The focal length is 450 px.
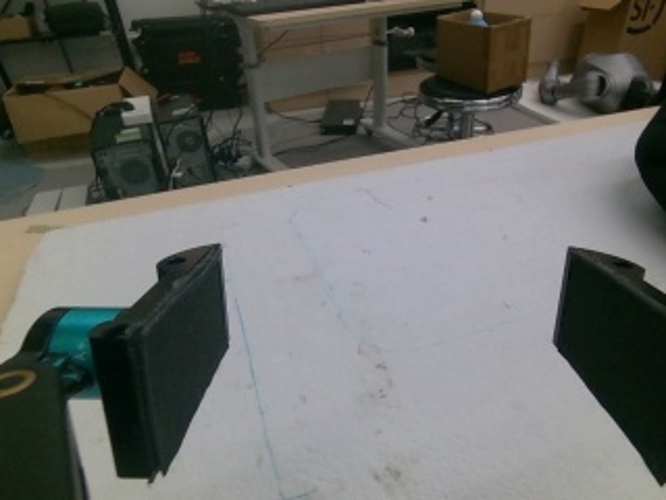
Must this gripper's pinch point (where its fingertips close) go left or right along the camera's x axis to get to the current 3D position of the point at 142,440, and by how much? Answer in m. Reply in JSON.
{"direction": "left", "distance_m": 0.042}

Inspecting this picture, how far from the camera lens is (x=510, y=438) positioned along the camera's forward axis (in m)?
0.188

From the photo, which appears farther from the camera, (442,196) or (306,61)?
(306,61)

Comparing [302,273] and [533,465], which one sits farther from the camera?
[302,273]

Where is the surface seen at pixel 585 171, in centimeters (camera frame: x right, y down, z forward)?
(22.0, -6.8, 38.4)

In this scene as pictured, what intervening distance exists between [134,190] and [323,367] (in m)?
1.339

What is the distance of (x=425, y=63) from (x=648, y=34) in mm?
1154

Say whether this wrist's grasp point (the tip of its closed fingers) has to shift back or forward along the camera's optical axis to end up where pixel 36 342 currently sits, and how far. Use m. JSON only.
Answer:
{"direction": "back", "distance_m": 0.034}

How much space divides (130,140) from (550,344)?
1357mm

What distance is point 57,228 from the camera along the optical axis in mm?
360

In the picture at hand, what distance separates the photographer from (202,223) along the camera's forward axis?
351 millimetres

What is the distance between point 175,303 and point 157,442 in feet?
0.071

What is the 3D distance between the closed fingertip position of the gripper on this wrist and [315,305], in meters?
0.157

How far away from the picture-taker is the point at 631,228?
1.013ft

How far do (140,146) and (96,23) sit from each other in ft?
5.252

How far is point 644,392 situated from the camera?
0.075 meters

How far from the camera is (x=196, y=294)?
0.279 ft

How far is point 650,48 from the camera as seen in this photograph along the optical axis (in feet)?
7.531

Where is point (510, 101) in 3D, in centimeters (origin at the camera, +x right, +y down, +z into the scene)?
(51.8, -43.4, 129.4)

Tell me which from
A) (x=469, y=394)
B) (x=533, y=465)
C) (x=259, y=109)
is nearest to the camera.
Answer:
(x=533, y=465)

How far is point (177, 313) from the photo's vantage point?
7.7 centimetres

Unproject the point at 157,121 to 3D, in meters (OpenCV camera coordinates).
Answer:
(-0.575, -0.419, 1.494)

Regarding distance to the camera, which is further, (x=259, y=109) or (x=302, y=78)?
(x=302, y=78)

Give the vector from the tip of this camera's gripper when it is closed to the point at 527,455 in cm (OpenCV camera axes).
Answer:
(6.6, 7.7, 6.8)

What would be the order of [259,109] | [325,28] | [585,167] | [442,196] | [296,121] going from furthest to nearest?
[296,121] > [325,28] > [259,109] > [585,167] > [442,196]

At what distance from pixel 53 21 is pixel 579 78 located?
2673 millimetres

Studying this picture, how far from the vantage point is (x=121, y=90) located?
83.93 inches
